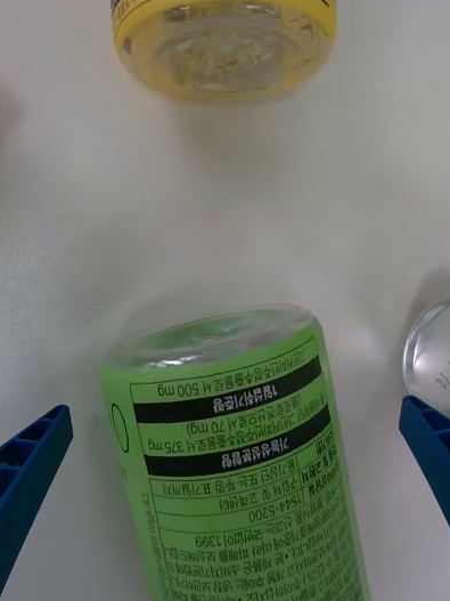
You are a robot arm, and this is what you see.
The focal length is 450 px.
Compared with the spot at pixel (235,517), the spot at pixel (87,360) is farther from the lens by 0.049 m.
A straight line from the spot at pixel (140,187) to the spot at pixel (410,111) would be 0.119 m long.
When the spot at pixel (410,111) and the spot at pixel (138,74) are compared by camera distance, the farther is the spot at pixel (410,111).
